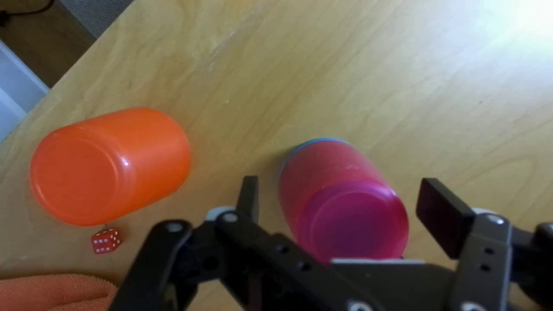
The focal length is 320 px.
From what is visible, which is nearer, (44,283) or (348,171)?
(348,171)

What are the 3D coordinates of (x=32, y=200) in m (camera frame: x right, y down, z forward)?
(-0.201, 0.036, 0.260)

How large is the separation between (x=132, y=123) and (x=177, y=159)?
4.2 centimetres

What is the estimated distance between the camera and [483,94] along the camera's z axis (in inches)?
9.77

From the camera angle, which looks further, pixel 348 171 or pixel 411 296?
pixel 348 171

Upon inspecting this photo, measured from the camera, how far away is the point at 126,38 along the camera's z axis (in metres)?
0.24

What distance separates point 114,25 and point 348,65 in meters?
0.18

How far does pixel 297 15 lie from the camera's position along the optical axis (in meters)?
0.24

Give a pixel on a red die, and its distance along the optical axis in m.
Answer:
(105, 241), 0.250 m

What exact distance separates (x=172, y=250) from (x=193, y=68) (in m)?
0.18

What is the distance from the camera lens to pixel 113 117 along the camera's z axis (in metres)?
0.20

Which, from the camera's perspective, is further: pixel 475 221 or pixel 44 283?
pixel 44 283

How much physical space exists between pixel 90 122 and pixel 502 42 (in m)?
0.29

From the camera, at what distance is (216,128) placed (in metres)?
0.25

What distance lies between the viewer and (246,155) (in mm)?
255

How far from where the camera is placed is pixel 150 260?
0.09 meters

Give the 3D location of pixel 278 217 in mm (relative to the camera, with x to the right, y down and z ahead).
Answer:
(0, 51, 263)

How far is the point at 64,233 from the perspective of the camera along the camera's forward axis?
264 millimetres
